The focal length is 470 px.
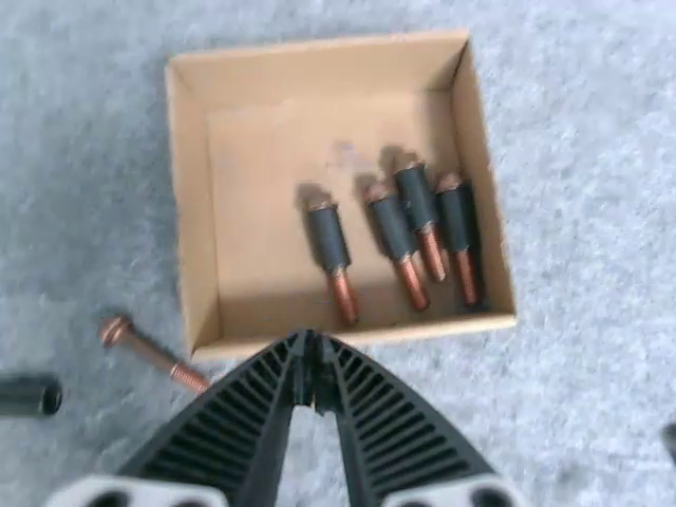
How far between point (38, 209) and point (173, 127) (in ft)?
0.362

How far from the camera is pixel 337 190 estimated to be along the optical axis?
0.280m

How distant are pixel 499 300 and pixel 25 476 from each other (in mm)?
274

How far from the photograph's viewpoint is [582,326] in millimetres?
269

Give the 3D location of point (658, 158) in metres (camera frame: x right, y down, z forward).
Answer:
(0.183, -0.057, 0.283)

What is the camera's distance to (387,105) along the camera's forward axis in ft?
0.943

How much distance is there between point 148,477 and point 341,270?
0.626 feet

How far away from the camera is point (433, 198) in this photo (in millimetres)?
265

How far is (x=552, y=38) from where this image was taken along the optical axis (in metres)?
0.296

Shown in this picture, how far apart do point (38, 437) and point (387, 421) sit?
256mm

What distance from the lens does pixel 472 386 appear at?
26.5cm

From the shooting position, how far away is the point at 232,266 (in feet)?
0.900

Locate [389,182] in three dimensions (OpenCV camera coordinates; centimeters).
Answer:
(2.3, -4.2, 28.0)

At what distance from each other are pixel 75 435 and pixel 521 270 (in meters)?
0.266

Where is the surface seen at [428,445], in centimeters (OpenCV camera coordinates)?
(1.4, 3.5, 8.8)

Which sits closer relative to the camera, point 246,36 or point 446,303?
point 446,303

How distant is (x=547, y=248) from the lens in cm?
27.6

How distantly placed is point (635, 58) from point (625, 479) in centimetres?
24.6

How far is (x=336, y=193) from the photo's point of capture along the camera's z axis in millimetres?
280

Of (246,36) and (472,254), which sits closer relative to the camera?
(472,254)

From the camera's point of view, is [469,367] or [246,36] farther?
[246,36]
